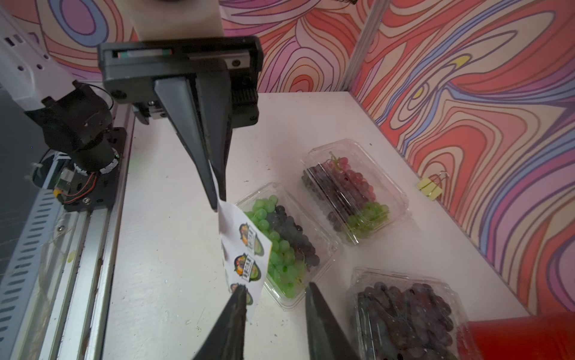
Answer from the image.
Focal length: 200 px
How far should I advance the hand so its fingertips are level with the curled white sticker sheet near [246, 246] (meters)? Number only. 0.031
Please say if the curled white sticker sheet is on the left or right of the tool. left
